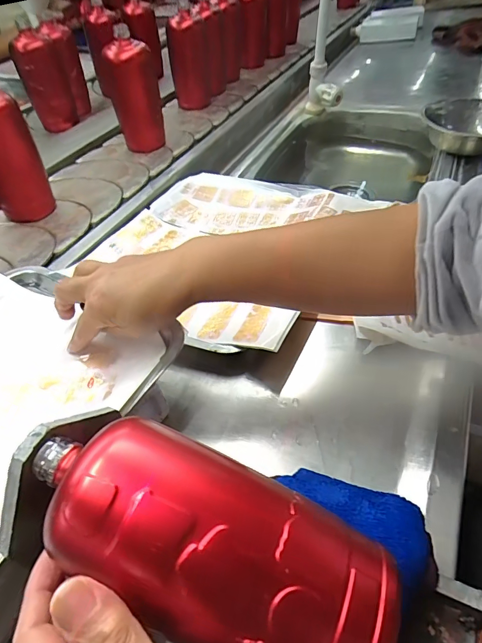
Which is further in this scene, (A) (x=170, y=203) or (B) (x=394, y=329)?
(A) (x=170, y=203)

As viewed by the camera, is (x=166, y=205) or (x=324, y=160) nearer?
(x=166, y=205)

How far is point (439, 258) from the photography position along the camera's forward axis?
260mm

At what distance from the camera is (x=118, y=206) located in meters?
0.616

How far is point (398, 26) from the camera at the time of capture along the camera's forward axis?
4.319ft

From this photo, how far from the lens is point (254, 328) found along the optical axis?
0.406 metres

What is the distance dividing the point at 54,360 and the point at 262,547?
0.911 feet

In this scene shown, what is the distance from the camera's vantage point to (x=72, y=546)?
0.183 metres

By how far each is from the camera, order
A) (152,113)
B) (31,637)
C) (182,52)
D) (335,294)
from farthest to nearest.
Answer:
(182,52) → (152,113) → (335,294) → (31,637)

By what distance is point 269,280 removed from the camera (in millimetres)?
307

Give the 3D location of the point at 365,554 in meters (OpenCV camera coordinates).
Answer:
(0.061, 0.115, 0.193)

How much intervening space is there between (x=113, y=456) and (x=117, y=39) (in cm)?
73.3

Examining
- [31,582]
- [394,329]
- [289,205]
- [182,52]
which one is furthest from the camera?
[182,52]

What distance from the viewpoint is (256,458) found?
1.111 ft

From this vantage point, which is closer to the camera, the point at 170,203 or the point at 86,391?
the point at 86,391

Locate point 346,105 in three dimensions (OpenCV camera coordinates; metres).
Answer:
(0.247, -0.505, 0.920)

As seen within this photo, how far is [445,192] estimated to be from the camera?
0.275 m

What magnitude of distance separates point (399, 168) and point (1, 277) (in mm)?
723

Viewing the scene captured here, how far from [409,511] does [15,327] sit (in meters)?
0.398

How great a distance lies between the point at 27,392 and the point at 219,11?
40.30 inches

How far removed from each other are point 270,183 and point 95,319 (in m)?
0.409

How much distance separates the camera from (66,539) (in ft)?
0.607

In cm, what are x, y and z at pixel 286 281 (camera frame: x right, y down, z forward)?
(3.5, -3.1, 30.6)
